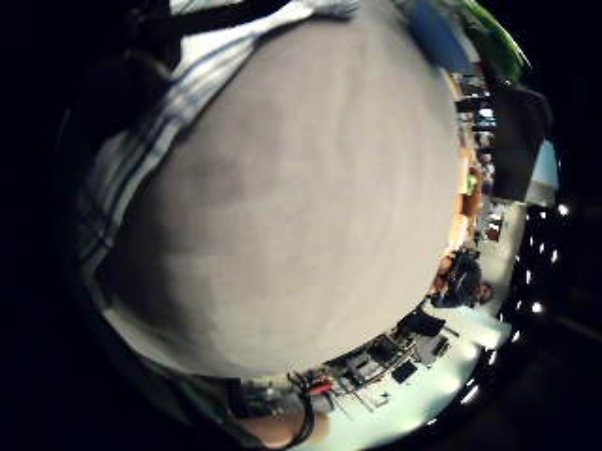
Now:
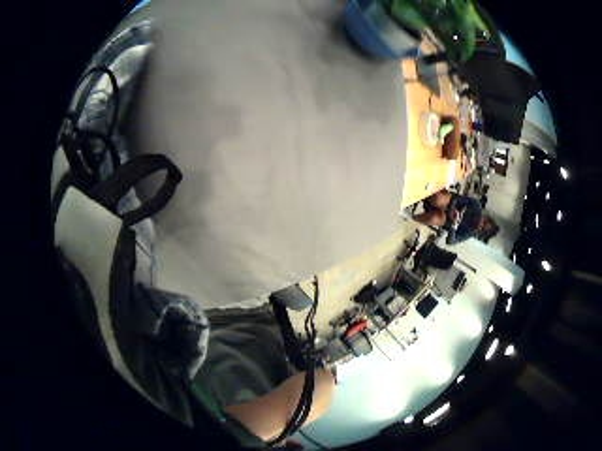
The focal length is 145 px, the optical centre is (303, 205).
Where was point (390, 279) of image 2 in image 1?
[367, 344]
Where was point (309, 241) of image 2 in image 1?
[311, 321]
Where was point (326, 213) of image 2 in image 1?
[369, 261]
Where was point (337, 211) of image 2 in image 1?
[387, 260]
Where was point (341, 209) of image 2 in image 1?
[393, 257]
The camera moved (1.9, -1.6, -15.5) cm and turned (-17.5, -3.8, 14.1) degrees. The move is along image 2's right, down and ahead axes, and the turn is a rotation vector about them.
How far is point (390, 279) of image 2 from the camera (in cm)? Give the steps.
Same point in image 1: (367, 344)
Lens distortion: too large to triangulate
Depth by eye ~ 243.3 cm
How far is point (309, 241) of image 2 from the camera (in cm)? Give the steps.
Same point in image 1: (311, 321)
Lens distortion: too large to triangulate
Depth by eye ~ 26.1 cm
